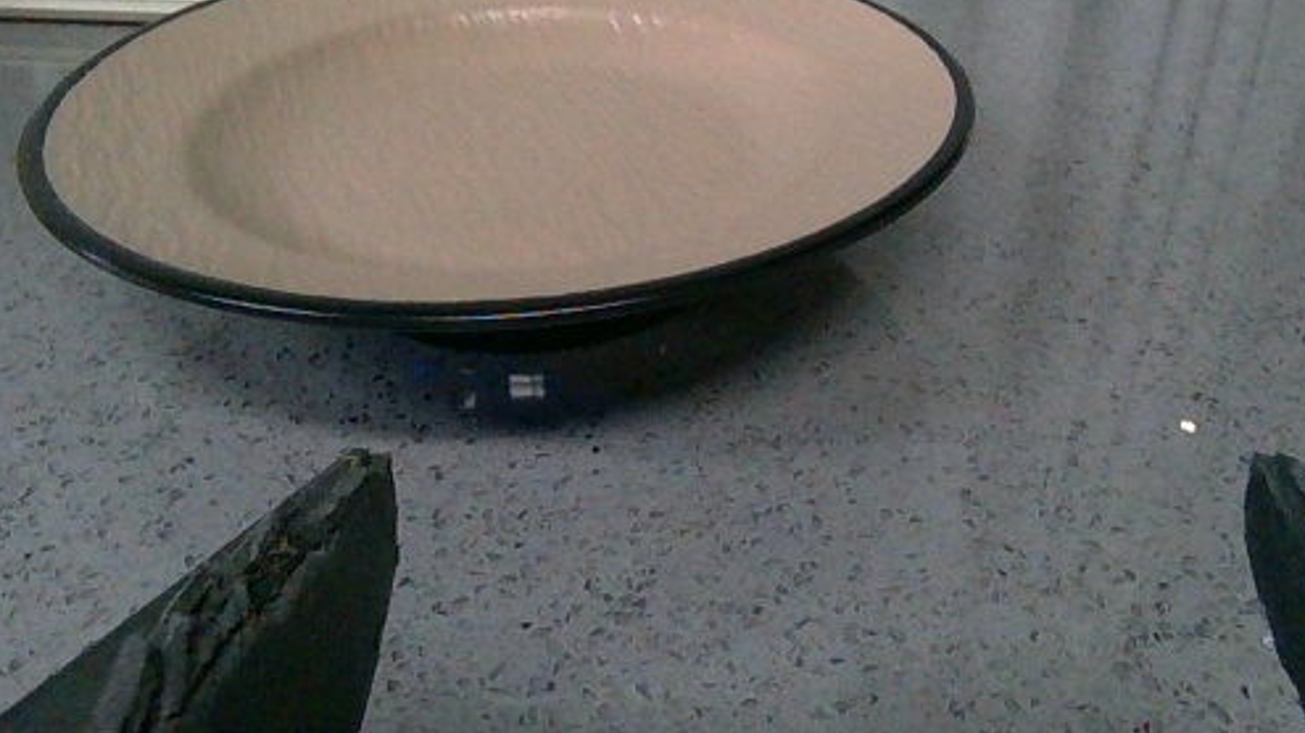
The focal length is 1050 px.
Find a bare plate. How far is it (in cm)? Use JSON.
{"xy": [483, 141], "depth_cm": 29.6}
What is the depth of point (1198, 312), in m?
0.26
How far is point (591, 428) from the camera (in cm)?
22.1
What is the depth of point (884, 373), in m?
0.24
